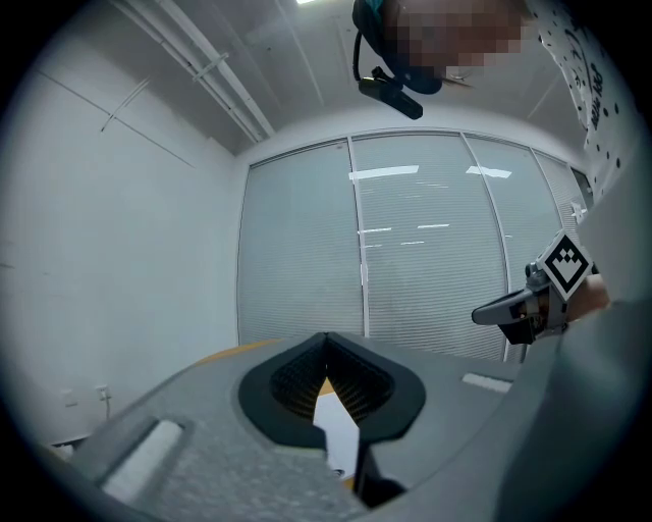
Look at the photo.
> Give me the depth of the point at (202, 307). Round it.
Approx. 1.04 meters
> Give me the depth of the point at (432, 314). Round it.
Approx. 0.85 meters
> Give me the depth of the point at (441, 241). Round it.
Approx. 0.91 meters
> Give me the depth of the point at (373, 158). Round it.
Approx. 1.13 meters
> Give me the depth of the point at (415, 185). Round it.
Approx. 1.01 meters
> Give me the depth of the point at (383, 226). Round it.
Approx. 1.02 meters
